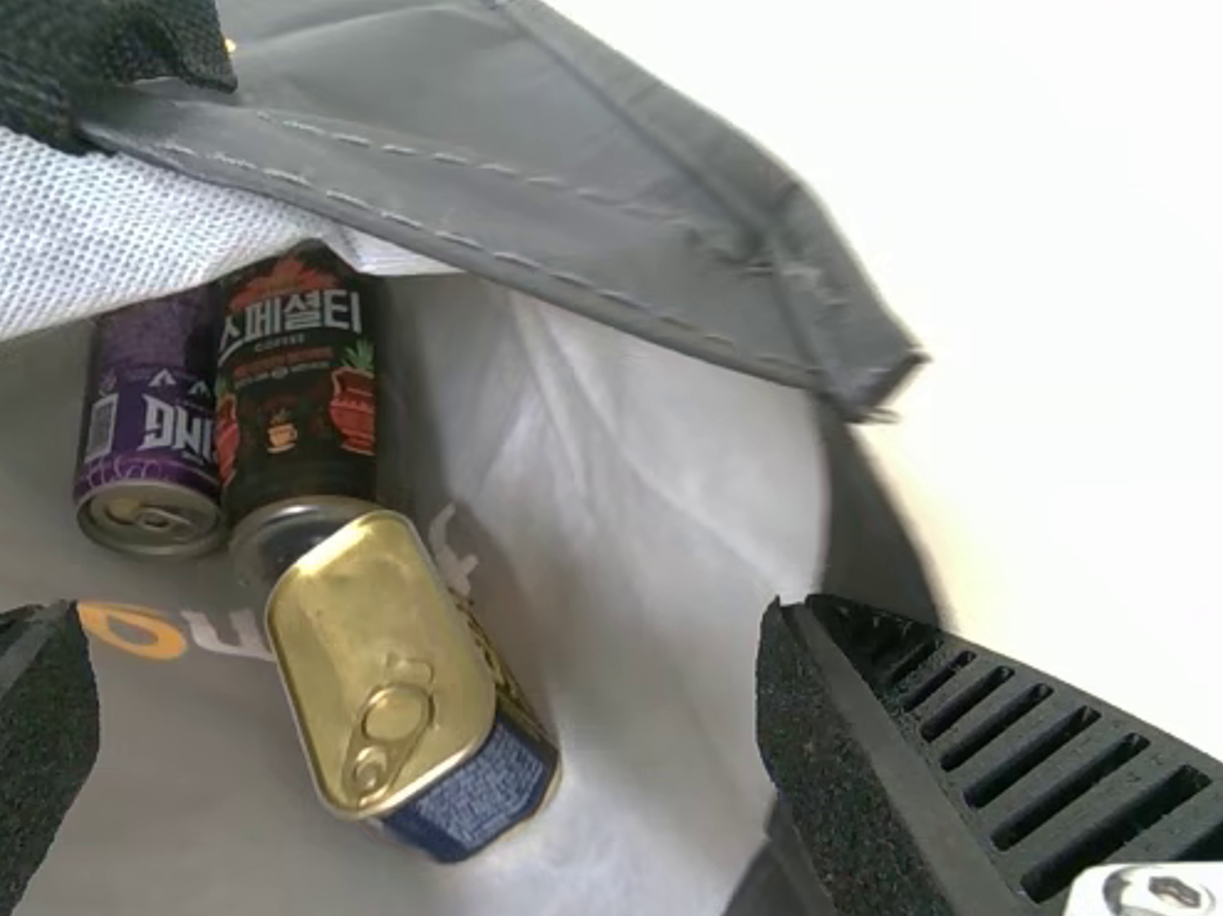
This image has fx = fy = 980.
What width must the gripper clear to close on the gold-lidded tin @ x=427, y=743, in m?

0.064

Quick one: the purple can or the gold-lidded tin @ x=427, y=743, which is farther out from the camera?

purple can

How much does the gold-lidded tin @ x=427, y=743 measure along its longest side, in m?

0.105

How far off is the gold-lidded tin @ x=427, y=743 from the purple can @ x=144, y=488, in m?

0.154

